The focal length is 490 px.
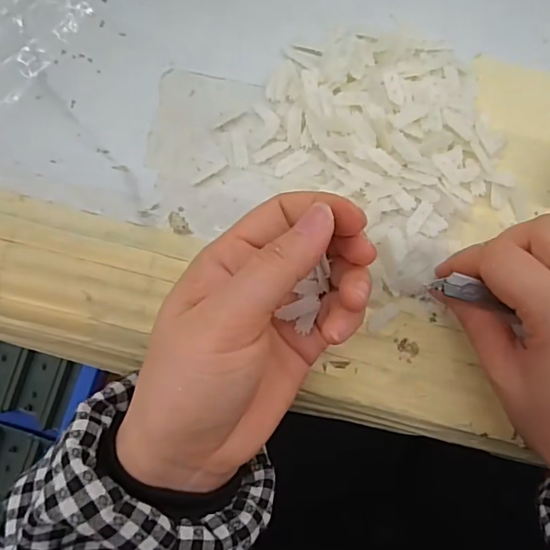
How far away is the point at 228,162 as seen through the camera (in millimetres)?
267

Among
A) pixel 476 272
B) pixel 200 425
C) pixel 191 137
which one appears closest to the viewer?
pixel 200 425

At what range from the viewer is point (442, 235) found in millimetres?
247

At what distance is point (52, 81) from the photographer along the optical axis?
0.285 meters

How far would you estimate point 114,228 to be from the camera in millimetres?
269

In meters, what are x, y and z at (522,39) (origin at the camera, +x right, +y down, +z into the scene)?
(0.134, -0.127, 0.255)

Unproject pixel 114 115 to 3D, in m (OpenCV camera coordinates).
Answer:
(-0.081, -0.083, 0.277)

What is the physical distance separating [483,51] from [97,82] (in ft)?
0.677

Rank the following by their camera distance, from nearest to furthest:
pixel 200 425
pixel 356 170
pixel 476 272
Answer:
pixel 200 425 < pixel 476 272 < pixel 356 170

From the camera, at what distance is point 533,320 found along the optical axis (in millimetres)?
181

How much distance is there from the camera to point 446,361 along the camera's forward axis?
243 mm

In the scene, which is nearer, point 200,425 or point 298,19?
point 200,425

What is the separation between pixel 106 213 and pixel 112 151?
0.108ft

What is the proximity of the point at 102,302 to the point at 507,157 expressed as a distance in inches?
8.71

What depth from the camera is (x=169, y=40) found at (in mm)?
279

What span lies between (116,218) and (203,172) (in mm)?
51

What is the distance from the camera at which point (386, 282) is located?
9.70 inches

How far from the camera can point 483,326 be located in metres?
0.216

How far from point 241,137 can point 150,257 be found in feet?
0.257

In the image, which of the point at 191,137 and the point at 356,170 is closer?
the point at 356,170

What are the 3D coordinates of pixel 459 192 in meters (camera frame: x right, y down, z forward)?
(0.096, -0.042, 0.244)

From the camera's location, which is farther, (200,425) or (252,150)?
(252,150)
